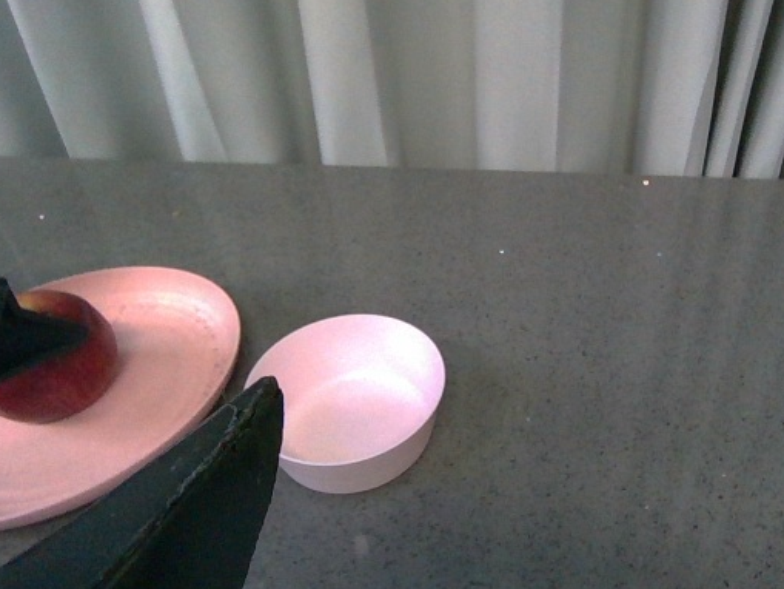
jaw tip to the apple distance = 395 millimetres.
